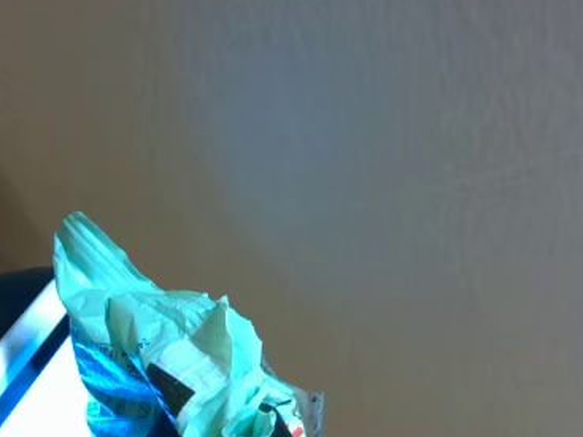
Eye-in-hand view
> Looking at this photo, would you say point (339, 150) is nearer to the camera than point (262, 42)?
no
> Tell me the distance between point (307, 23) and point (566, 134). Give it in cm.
Roughly 9.9 centimeters.
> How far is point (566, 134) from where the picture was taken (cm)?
I'd say 19.2 centimeters.
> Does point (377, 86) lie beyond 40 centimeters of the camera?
no
